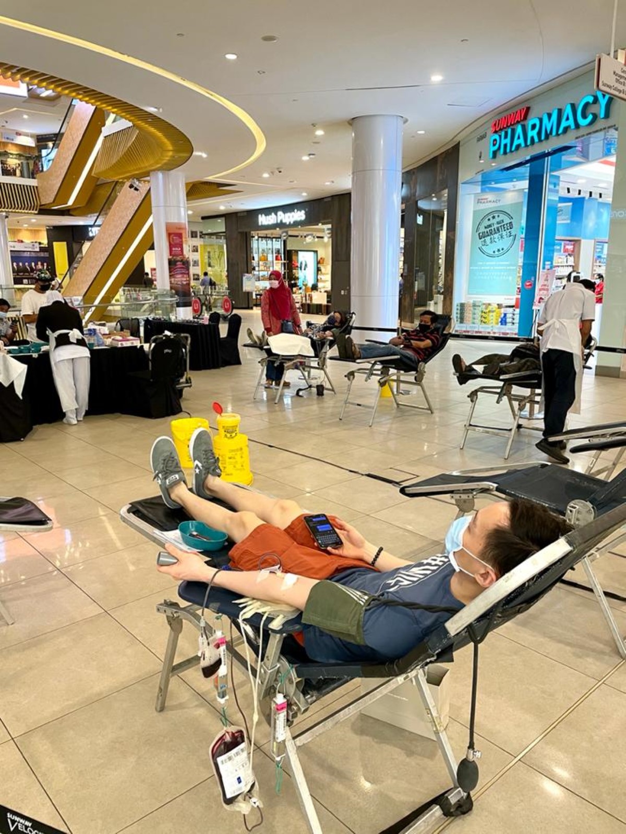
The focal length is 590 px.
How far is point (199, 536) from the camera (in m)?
2.139
